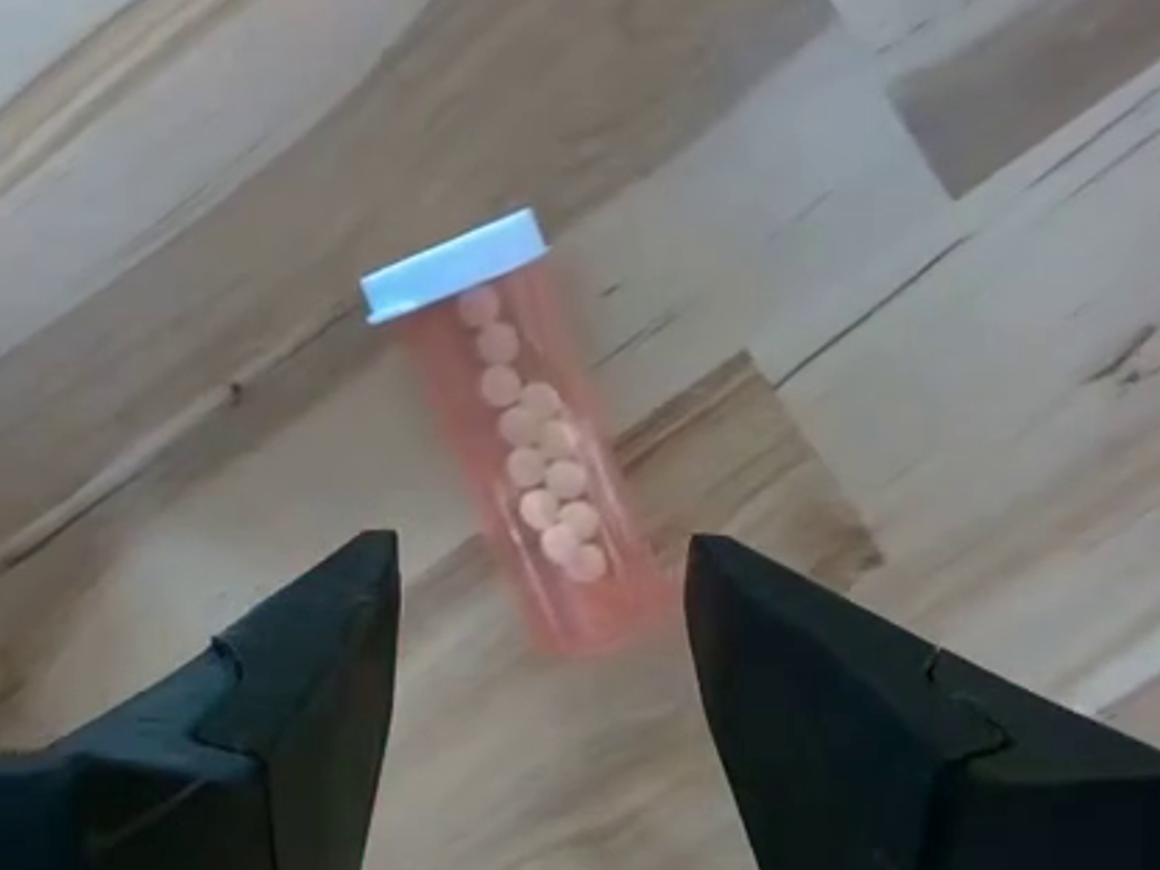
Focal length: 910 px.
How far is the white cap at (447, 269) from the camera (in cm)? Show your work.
Real size ≈ 2.8 cm
Edge pixels: (370, 302), (539, 230)
Apparent size = √((539 − 370)² + (302 − 230)²) = 184 px
Depth = focal length × real size / apparent size = 910 × 2.8 / 184 = 13.8 cm
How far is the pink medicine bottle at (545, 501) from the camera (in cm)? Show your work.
Real size ≈ 7.1 cm
Edge pixels: (441, 242), (604, 649)
Apparent size = √((604 − 441)² + (649 − 242)²) = 438 px
Depth = focal length × real size / apparent size = 910 × 7.1 / 438 = 14.8 cm
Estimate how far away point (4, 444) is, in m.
0.145
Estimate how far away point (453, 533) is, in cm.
14.8
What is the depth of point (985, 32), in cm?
13.7
